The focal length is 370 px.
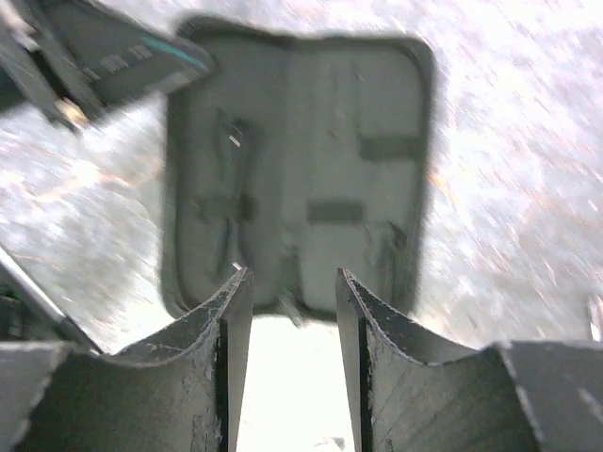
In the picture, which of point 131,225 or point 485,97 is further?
point 131,225

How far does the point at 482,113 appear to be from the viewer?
270mm

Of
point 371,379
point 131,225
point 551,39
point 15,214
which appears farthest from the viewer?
point 15,214

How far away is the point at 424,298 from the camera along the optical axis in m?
0.27

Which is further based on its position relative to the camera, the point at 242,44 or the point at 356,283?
the point at 242,44

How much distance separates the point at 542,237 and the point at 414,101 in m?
0.14

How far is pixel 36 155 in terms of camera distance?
364mm

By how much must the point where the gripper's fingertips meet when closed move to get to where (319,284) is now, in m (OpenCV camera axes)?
(0.018, 0.025, 0.144)

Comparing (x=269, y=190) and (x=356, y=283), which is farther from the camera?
(x=269, y=190)

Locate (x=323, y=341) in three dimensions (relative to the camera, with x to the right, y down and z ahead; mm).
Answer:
(19, 90, 290)

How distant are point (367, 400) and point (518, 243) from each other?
22.5 cm

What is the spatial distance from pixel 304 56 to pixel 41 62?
0.19 m

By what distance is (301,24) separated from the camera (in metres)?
0.31

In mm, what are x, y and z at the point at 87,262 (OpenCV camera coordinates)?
(-200, 33, 344)

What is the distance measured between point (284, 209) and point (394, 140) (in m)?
0.10

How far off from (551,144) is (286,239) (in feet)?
0.68

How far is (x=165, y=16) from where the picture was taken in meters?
0.34

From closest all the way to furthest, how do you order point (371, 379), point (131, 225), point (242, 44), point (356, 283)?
point (371, 379)
point (356, 283)
point (242, 44)
point (131, 225)

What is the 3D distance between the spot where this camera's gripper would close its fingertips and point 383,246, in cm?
14.9

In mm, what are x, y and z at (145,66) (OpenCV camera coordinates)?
(-92, -96, 217)

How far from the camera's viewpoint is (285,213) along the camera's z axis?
0.30 metres

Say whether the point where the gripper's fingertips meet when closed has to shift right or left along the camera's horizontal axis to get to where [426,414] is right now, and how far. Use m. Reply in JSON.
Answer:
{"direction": "right", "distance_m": 0.021}

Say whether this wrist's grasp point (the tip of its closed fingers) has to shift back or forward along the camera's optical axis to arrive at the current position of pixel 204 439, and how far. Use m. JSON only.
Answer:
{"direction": "back", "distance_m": 0.075}

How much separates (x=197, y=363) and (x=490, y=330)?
254mm

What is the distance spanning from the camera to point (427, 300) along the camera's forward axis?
0.898 ft

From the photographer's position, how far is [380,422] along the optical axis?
2.93 inches

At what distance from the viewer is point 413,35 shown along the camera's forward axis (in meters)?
0.28
